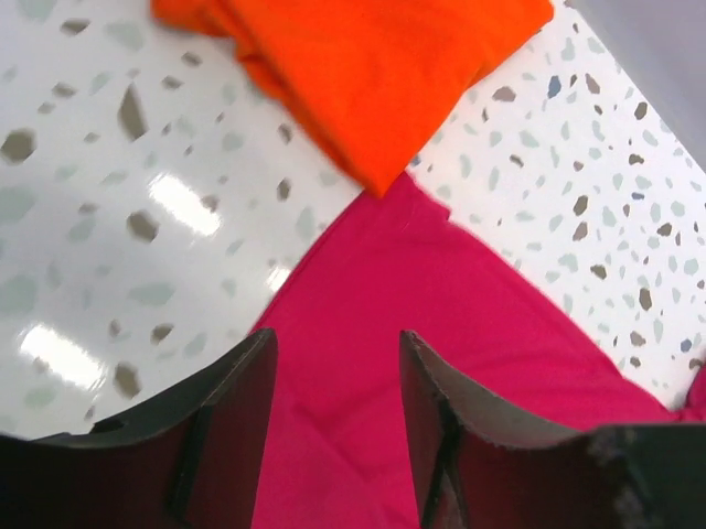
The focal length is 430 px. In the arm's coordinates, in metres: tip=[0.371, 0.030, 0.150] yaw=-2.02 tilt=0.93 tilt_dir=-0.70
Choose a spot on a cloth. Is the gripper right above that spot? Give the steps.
Cloth: pixel (371, 74)
Going straight down, the gripper lands at: (277, 314)
Offset right in the picture ≈ 0.054 m
Offset up in the picture ≈ 0.157 m
Picture right, in the arm's axes = (cos(yaw), sin(yaw)) = (cos(-2.02), sin(-2.02)) = (-0.434, -0.901)
Picture up, in the arm's axes = (-sin(yaw), cos(yaw)) = (0.901, -0.434)
Move = offset right × picture right + offset up × picture up = 0.054 × (-0.434, -0.901) + 0.157 × (0.901, -0.434) = (0.118, -0.117) m
Goal = tip + move = (0.371, 0.030) + (0.118, -0.117) = (0.489, -0.087) m
Length of the move = √(0.118² + (-0.117)²) = 0.166 m
Lined up (within 0.02 m)? 0.166 ≥ 0.02, so no
